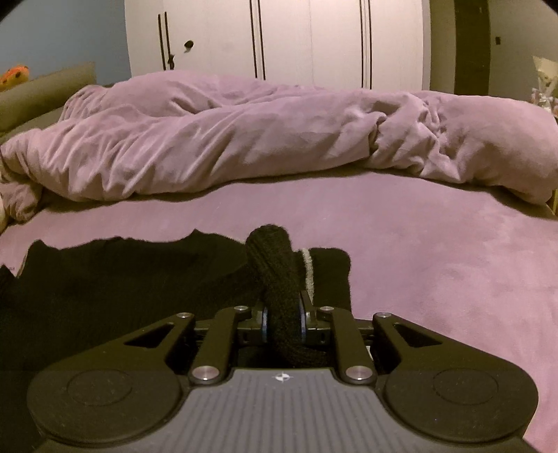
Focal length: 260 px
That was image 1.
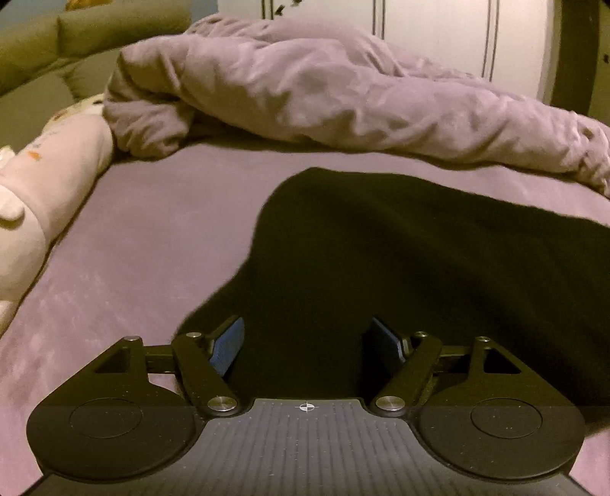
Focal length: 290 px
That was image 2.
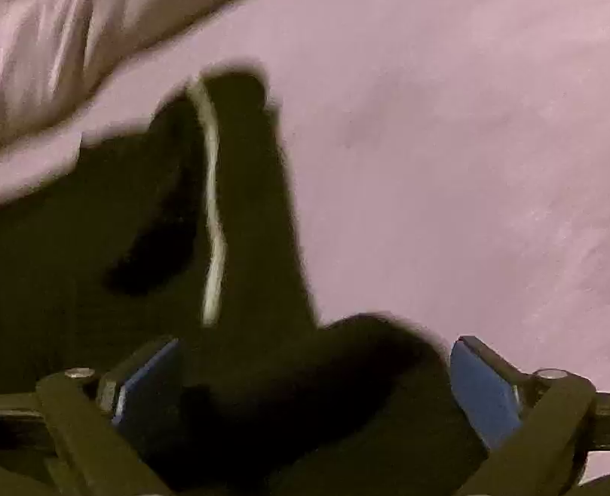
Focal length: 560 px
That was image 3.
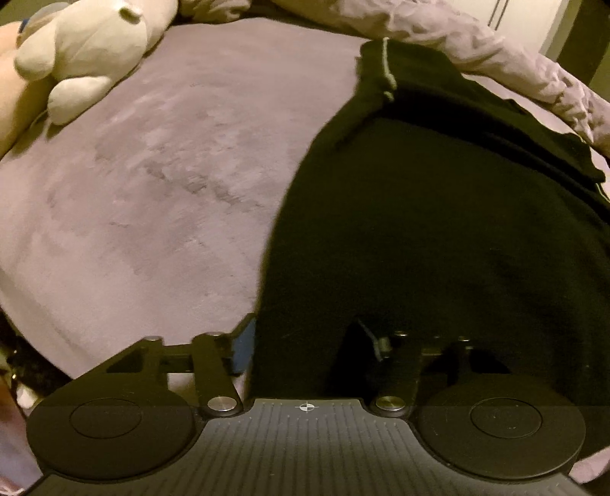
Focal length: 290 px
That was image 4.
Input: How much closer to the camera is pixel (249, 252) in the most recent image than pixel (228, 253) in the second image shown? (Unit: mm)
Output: 109
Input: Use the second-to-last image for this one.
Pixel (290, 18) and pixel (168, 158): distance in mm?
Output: 237
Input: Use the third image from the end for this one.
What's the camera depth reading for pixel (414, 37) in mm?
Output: 1420
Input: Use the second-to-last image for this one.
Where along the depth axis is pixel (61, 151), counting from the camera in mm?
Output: 554
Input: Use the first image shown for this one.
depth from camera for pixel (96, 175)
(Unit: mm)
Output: 441
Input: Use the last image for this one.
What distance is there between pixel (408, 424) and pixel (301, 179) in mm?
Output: 158
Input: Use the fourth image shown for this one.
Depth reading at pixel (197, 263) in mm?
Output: 170
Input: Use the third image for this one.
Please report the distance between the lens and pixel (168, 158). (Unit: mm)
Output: 329
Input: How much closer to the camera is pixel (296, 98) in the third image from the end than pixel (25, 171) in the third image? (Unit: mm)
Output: 142
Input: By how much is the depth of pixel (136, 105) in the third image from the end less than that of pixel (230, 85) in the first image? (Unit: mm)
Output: 421
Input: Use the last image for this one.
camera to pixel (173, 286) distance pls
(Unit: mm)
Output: 163
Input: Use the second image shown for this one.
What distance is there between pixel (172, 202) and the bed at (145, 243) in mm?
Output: 88
